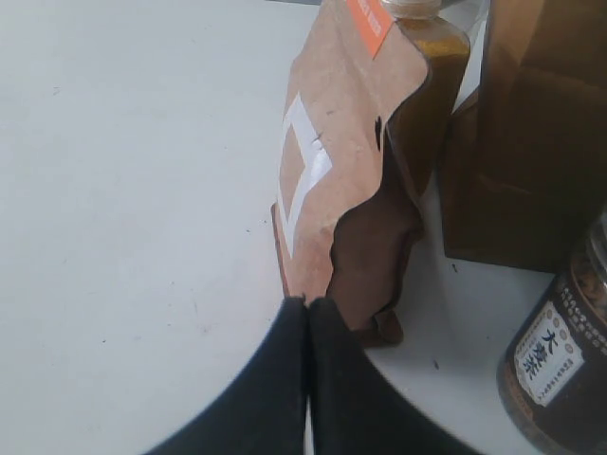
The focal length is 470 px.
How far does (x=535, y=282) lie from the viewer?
1.015 ft

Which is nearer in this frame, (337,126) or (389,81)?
(389,81)

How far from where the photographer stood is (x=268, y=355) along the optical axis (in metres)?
0.087

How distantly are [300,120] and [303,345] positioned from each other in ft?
0.520

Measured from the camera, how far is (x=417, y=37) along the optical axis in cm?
26.1

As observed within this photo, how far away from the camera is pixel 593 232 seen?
0.184 m

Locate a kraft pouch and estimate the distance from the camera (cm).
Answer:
[341,161], 18.6 cm

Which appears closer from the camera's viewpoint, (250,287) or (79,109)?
(250,287)

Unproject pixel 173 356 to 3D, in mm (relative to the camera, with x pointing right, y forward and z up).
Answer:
(-68, 248, -79)

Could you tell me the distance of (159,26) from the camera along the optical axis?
564 mm

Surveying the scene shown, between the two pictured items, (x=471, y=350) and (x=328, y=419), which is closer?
(x=328, y=419)

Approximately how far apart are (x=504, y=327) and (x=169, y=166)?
0.859ft

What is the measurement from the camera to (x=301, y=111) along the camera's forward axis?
0.234 meters

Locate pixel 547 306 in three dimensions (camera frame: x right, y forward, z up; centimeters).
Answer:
(10.9, 21.0, -4.4)

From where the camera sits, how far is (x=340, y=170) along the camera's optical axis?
0.610 ft

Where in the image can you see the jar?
(432,85)

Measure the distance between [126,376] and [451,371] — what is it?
0.171 metres

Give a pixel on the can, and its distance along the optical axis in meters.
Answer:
(560, 371), 0.202 meters

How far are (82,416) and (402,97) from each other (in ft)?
0.670

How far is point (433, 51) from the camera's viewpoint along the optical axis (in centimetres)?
26.2
